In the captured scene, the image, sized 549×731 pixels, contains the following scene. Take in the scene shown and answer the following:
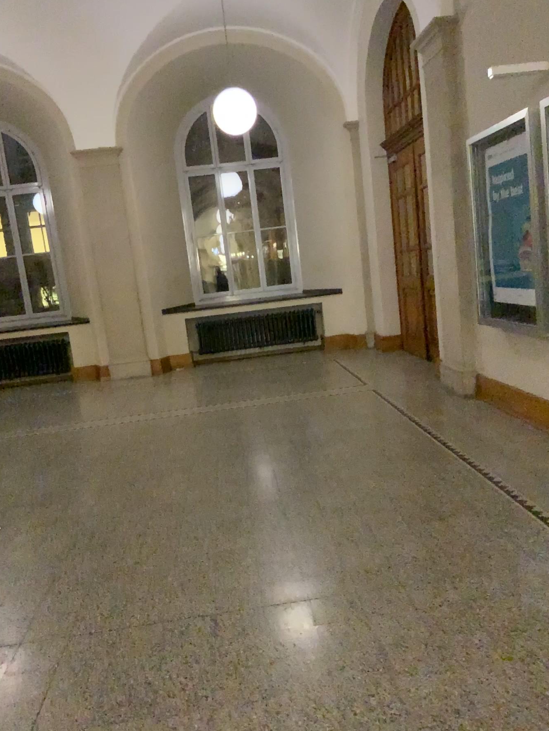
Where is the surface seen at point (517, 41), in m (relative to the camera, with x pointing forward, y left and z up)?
(4.39, -1.63, 2.17)

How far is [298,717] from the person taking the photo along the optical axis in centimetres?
204

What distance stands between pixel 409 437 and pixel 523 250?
5.13 ft

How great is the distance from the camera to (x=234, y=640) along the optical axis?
2.50 m

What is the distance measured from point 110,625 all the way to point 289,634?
76 cm

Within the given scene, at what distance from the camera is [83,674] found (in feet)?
7.84

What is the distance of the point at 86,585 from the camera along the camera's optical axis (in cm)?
308

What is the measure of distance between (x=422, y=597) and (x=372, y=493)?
122 cm

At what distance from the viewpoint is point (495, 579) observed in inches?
108

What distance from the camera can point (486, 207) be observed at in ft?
16.3

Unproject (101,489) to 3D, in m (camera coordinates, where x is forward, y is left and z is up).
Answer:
(4.45, 1.17, -0.85)

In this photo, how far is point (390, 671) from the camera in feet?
7.29

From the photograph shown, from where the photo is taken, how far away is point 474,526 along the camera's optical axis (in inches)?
128

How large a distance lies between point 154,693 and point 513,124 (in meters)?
4.03

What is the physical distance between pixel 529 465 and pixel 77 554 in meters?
2.70

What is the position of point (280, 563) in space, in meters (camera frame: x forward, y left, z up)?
(3.09, -0.03, -0.94)

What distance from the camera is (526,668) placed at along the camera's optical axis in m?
2.16

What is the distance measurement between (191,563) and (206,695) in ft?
3.36
